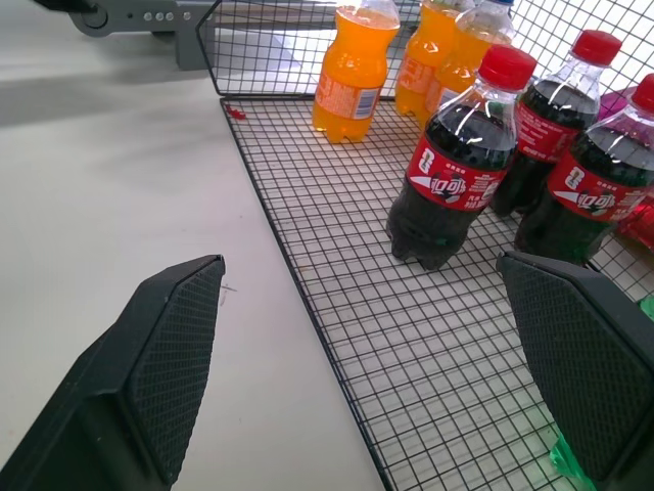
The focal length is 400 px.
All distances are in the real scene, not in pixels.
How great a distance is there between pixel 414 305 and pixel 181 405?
0.237 m

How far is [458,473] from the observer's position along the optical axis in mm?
214

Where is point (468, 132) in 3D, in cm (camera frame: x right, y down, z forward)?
(8.8, -6.9, 24.4)

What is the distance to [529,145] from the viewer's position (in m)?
0.325

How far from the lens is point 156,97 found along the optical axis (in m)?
0.411

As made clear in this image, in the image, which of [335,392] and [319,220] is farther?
[319,220]

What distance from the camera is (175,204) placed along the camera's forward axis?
1.015 feet

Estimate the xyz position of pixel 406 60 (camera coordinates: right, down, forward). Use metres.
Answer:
(0.091, -0.206, 0.444)

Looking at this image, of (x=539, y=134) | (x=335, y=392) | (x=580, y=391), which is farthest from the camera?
(x=539, y=134)

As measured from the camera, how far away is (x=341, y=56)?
1.153 ft

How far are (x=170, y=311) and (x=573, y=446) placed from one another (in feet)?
0.256

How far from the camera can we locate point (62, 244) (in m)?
0.262

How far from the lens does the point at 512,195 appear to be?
1.180 feet

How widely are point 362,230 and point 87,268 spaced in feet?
0.660

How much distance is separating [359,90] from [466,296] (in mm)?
206

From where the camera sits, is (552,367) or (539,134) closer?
(552,367)

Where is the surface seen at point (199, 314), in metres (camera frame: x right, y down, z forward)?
(-0.026, 0.014, 0.084)

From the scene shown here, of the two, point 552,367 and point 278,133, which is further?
point 278,133

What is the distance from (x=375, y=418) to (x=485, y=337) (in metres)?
0.109

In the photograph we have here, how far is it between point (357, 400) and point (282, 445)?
49 mm

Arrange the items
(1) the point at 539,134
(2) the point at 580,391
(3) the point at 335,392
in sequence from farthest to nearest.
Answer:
1. (1) the point at 539,134
2. (3) the point at 335,392
3. (2) the point at 580,391

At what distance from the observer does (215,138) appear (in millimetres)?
382

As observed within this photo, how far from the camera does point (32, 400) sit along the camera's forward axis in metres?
0.196
